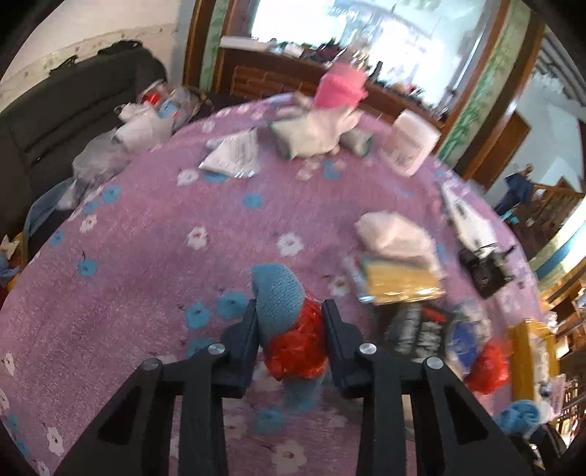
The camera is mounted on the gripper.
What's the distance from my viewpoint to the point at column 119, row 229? 15.4 cm.
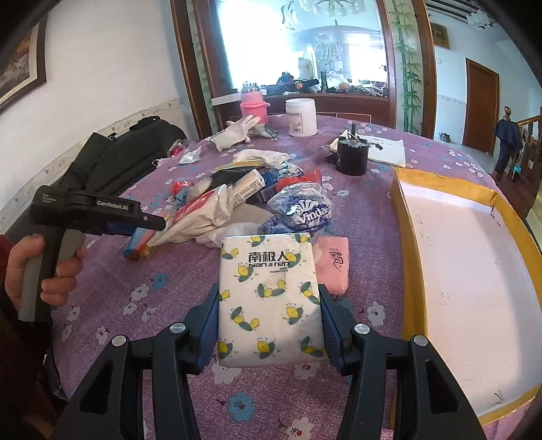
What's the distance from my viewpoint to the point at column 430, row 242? 18.9 cm.
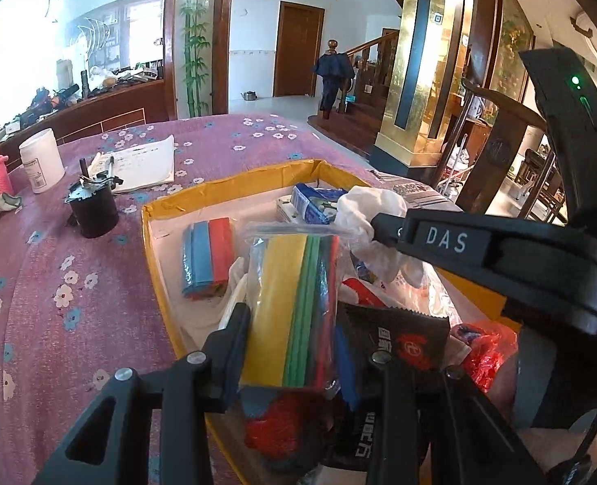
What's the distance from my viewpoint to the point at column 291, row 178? 30.4 cm.
